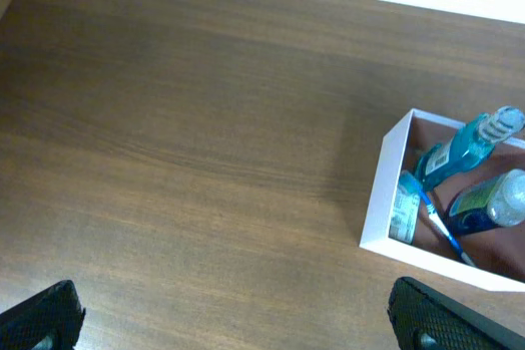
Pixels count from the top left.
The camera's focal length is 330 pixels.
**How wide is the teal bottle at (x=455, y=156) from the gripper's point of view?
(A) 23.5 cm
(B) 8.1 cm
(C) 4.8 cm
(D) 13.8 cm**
(C) 4.8 cm

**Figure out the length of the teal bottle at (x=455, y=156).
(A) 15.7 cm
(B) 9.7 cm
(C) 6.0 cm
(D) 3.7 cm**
(A) 15.7 cm

